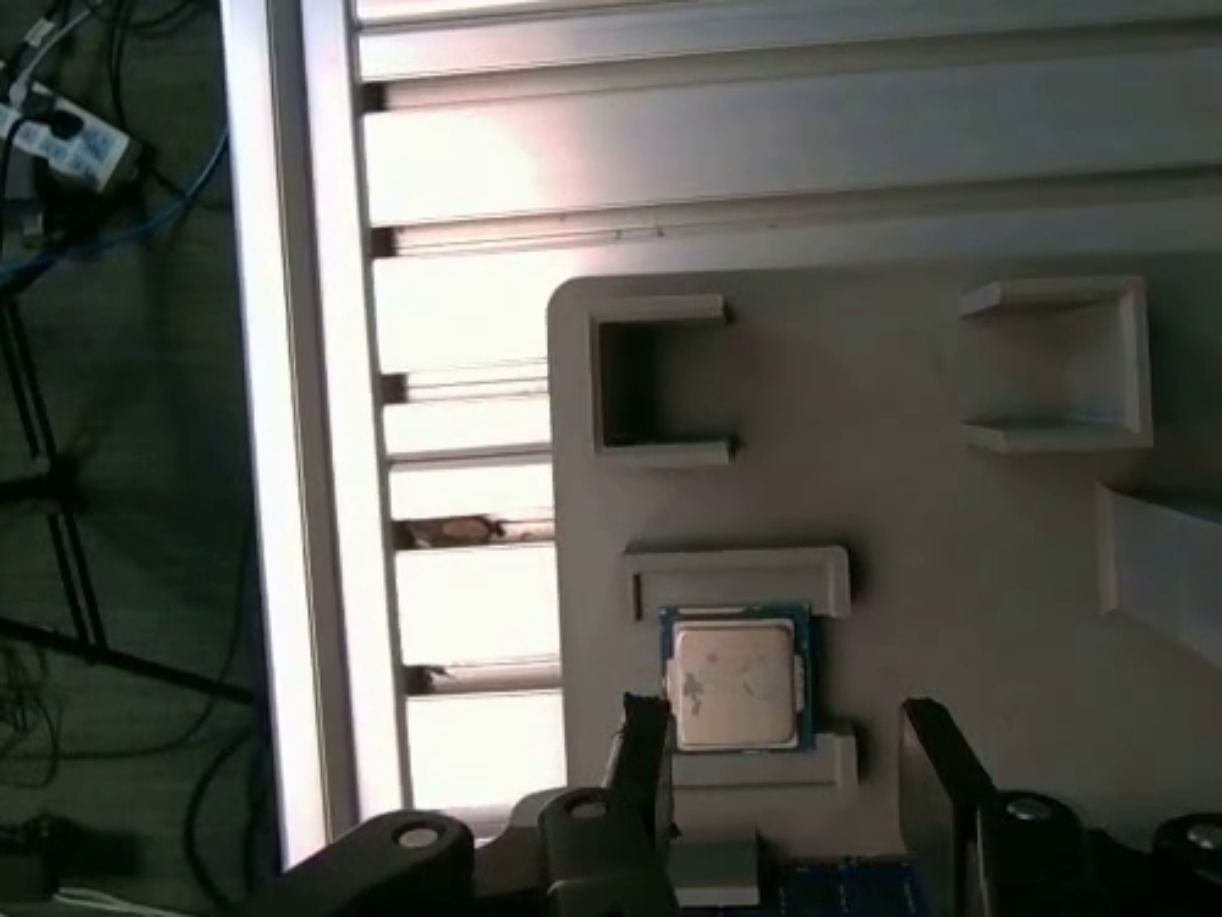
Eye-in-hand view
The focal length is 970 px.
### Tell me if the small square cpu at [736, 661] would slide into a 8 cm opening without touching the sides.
yes

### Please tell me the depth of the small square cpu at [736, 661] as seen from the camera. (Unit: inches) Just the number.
9.4

